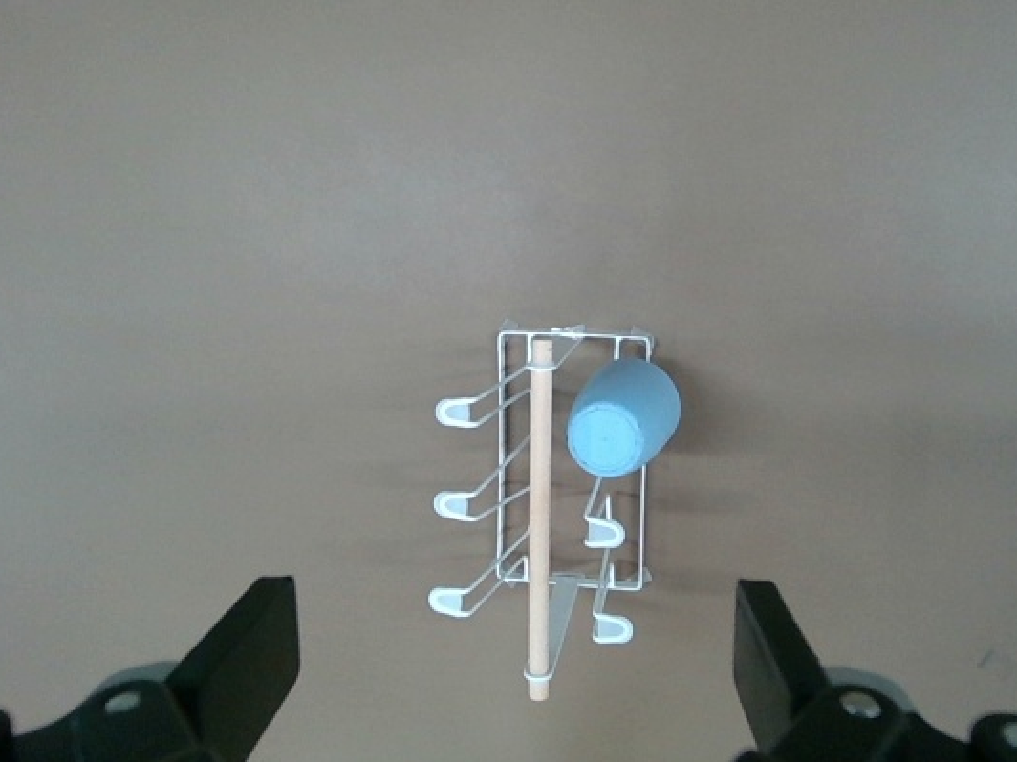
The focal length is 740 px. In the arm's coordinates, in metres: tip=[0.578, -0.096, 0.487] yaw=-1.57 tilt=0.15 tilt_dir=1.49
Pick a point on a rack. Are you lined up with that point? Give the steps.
Rack: at (541, 528)
Spot straight below the gripper: (624, 397)
Gap right in the picture ≈ -0.055 m
Gap up in the picture ≈ -0.085 m
Picture right, in the arm's axes = (cos(yaw), sin(yaw)) = (cos(-1.57), sin(-1.57)) = (0.001, -1.000)
Picture up, in the arm's axes = (-sin(yaw), cos(yaw)) = (1.000, 0.001)
Move = gap right × picture right + gap up × picture up = -0.055 × (0.001, -1.000) + (-0.085) × (1.000, 0.001) = (-0.085, 0.055) m
Target = tip + move = (0.578, -0.096) + (-0.085, 0.055) = (0.493, -0.041) m
Distance to move = √((-0.085)² + 0.055²) = 0.101 m
Lined up (within 0.02 m)? 0.101 ≥ 0.02, so no
